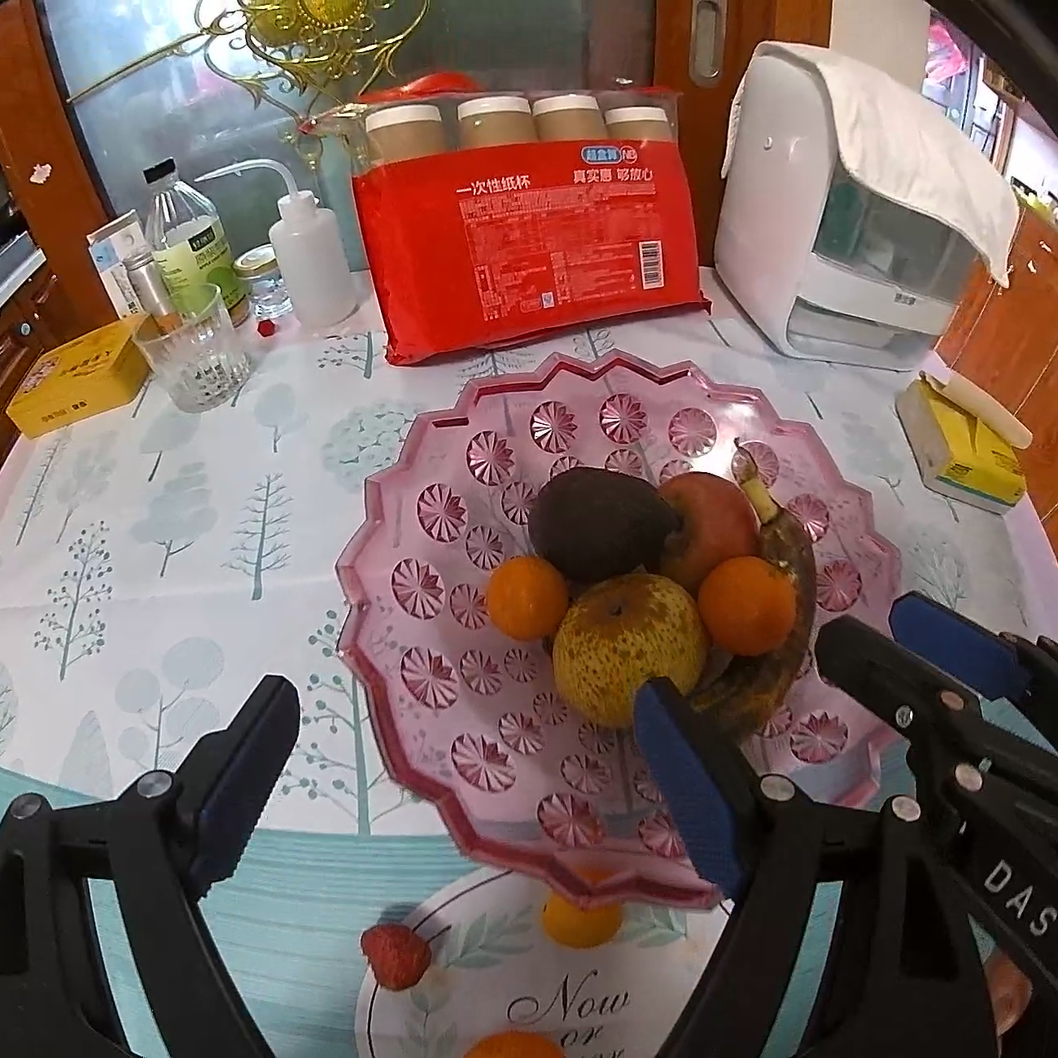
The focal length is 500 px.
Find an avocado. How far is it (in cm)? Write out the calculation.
Position in the image: (592, 525)
Edge pixels: (530, 512), (663, 542)
Span in pixels = √((663 − 530)² + (542 − 512)²) = 136 px
True span ≈ 6.3 cm
Distance = focal length × true span / span in pixels = 500 × 6.3 / 136 = 23.2 cm
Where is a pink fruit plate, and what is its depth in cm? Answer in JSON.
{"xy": [430, 520], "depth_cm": 24.3}
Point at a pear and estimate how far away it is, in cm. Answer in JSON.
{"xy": [625, 646], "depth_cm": 18.9}
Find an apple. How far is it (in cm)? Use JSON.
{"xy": [708, 525], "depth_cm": 21.5}
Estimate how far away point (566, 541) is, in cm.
22.3
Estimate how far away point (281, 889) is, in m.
0.197
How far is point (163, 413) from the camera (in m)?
0.382
